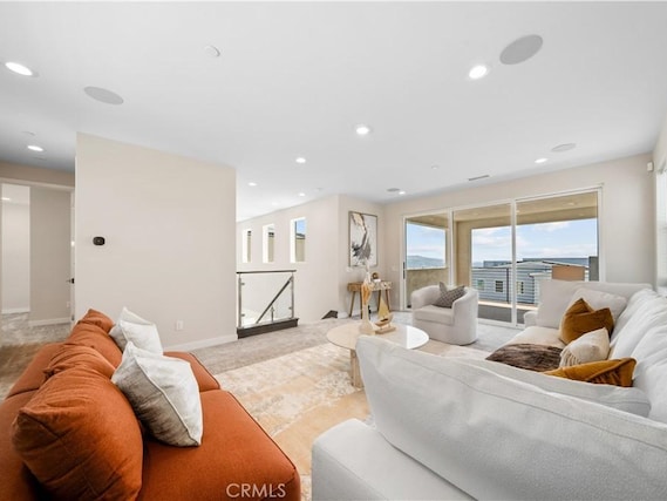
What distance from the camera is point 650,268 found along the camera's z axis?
3323 millimetres

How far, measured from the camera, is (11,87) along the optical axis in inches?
91.5

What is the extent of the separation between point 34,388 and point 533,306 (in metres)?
5.72

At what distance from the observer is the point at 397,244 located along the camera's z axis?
20.8ft

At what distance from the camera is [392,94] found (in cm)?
227

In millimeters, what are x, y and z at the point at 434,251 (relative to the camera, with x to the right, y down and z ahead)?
(2255, 28, 5877)

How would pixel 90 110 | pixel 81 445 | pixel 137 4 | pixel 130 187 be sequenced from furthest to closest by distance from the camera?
1. pixel 130 187
2. pixel 90 110
3. pixel 137 4
4. pixel 81 445

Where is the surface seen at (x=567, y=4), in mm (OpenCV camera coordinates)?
(1288, -1345, 1416)

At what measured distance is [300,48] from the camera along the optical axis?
1.80 meters

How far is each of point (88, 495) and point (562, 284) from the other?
3989 mm

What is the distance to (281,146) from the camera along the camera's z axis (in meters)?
3.34

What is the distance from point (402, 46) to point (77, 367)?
7.72 feet

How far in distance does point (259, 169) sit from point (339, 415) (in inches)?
137

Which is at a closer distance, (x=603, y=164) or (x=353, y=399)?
(x=353, y=399)

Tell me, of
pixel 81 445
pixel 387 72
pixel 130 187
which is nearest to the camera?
pixel 81 445

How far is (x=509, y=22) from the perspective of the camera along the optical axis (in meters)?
1.55

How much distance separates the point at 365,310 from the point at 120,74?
286cm

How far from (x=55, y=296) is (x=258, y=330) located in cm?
399

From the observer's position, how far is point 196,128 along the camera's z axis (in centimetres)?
293

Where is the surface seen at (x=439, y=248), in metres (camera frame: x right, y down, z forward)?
(2.32, -0.05, 5.77)

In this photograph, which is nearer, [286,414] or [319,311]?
[286,414]

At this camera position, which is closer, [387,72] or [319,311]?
[387,72]

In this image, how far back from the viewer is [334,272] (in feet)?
18.6
